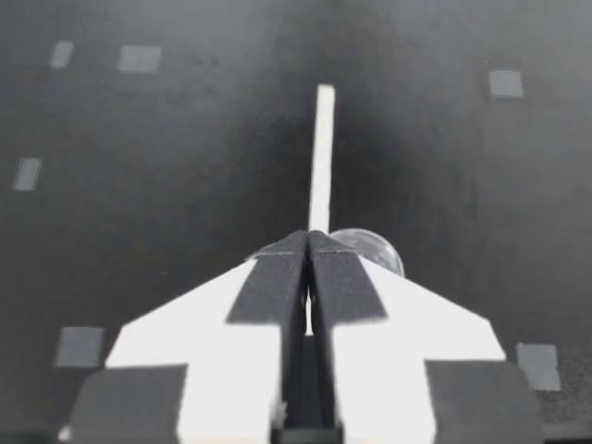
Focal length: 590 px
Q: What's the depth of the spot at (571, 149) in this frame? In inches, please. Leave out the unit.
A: 13.0
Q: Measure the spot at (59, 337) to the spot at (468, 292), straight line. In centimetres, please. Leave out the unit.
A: 19.8
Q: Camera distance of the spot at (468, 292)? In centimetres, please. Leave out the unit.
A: 29.2
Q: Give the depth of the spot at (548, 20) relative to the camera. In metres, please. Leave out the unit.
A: 0.368
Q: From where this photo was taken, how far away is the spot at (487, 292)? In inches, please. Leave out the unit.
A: 11.5
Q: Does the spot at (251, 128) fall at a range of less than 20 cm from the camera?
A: Nope
